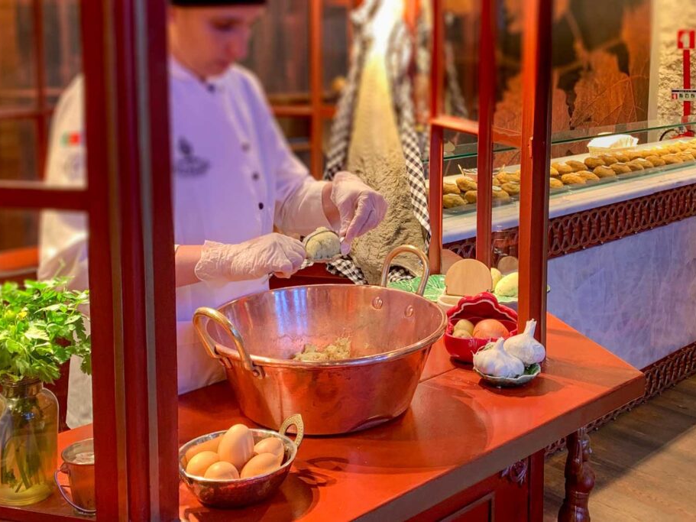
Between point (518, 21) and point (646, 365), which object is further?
point (646, 365)

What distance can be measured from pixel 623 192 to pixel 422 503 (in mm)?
2356

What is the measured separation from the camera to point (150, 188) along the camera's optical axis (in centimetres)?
102

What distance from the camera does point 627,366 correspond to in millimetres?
1804

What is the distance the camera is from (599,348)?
1911 millimetres

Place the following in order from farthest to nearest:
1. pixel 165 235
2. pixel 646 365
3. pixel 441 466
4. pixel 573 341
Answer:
pixel 646 365 → pixel 573 341 → pixel 441 466 → pixel 165 235

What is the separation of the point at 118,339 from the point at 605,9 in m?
1.07

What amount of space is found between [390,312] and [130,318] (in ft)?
2.13

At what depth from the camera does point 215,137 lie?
1.01m

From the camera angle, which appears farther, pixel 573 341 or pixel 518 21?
pixel 573 341

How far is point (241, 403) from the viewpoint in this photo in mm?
1491

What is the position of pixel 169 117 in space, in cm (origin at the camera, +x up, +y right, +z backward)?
(16, -21, -100)

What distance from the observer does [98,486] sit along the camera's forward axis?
3.80 ft

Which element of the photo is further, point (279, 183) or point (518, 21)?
point (518, 21)

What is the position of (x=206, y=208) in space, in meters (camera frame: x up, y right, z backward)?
(0.07, -0.18, -1.08)

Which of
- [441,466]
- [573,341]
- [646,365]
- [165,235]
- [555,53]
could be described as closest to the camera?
[165,235]

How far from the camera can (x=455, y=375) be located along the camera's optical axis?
1.75 meters

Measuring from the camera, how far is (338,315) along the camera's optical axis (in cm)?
165

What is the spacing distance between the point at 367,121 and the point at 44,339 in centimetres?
56

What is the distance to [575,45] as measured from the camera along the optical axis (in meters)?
1.62

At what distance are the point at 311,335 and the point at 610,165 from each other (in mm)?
1969

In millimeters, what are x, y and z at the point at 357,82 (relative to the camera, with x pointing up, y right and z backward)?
(239, 12, -1165)

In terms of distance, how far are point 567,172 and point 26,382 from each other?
7.62 feet
